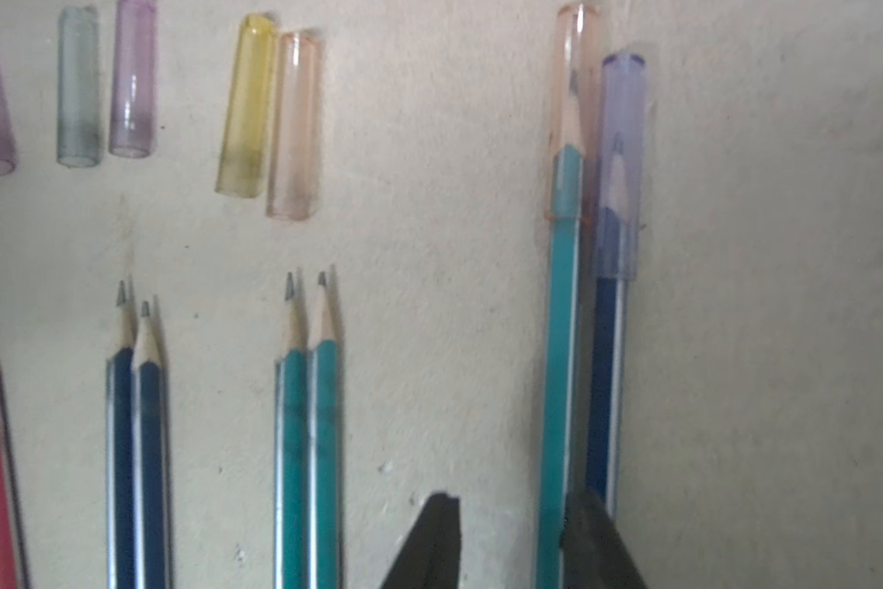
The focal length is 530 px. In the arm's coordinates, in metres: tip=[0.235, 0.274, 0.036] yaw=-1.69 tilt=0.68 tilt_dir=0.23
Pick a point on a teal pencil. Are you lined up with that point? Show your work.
Teal pencil: pixel (561, 338)
Spot straight below the gripper: (541, 497)
Error right in the picture ≈ 0.006 m
Error up in the picture ≈ 0.033 m
Picture right, in the arm's axes = (cos(yaw), sin(yaw)) = (cos(-1.69), sin(-1.69)) = (-0.119, -0.993)
Picture up, in the arm's axes = (-sin(yaw), cos(yaw)) = (0.993, -0.119)
Move = error right × picture right + error up × picture up = 0.006 × (-0.119, -0.993) + 0.033 × (0.993, -0.119) = (0.032, -0.010) m
Target = tip + move = (0.235, 0.274) + (0.032, -0.010) = (0.267, 0.264) m
Length of the move = √(0.032² + (-0.010)²) = 0.034 m
Lined up (within 0.02 m)? 0.034 ≥ 0.02, so no
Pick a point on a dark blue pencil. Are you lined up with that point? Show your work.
Dark blue pencil: pixel (607, 385)
Spot straight below the gripper: (541, 497)
Error right in the picture ≈ 0.015 m
Error up in the picture ≈ 0.024 m
Picture right, in the arm's axes = (cos(yaw), sin(yaw)) = (cos(-1.69), sin(-1.69)) = (-0.119, -0.993)
Picture up, in the arm's axes = (-sin(yaw), cos(yaw)) = (0.993, -0.119)
Move = error right × picture right + error up × picture up = 0.015 × (-0.119, -0.993) + 0.024 × (0.993, -0.119) = (0.022, -0.018) m
Target = tip + move = (0.235, 0.274) + (0.022, -0.018) = (0.257, 0.256) m
Length of the move = √(0.022² + (-0.018)²) = 0.028 m
Lined up (within 0.02 m)? 0.028 ≥ 0.02, so no
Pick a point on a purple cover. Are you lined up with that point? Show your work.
Purple cover: pixel (623, 160)
Spot straight below the gripper: (541, 497)
Error right in the picture ≈ 0.020 m
Error up in the picture ≈ 0.071 m
Picture right, in the arm's axes = (cos(yaw), sin(yaw)) = (cos(-1.69), sin(-1.69)) = (-0.119, -0.993)
Picture up, in the arm's axes = (-sin(yaw), cos(yaw)) = (0.993, -0.119)
Move = error right × picture right + error up × picture up = 0.020 × (-0.119, -0.993) + 0.071 × (0.993, -0.119) = (0.068, -0.028) m
Target = tip + move = (0.235, 0.274) + (0.068, -0.028) = (0.303, 0.246) m
Length of the move = √(0.068² + (-0.028)²) = 0.074 m
Lined up (within 0.02 m)? 0.074 ≥ 0.02, so no
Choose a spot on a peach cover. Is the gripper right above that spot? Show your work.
Peach cover: pixel (577, 94)
Spot straight below the gripper: (541, 497)
Error right in the picture ≈ 0.010 m
Error up in the picture ≈ 0.088 m
Picture right, in the arm's axes = (cos(yaw), sin(yaw)) = (cos(-1.69), sin(-1.69)) = (-0.119, -0.993)
Picture up, in the arm's axes = (-sin(yaw), cos(yaw)) = (0.993, -0.119)
Move = error right × picture right + error up × picture up = 0.010 × (-0.119, -0.993) + 0.088 × (0.993, -0.119) = (0.086, -0.020) m
Target = tip + move = (0.235, 0.274) + (0.086, -0.020) = (0.321, 0.254) m
Length of the move = √(0.086² + (-0.020)²) = 0.088 m
Lined up (within 0.02 m)? 0.088 ≥ 0.02, so no
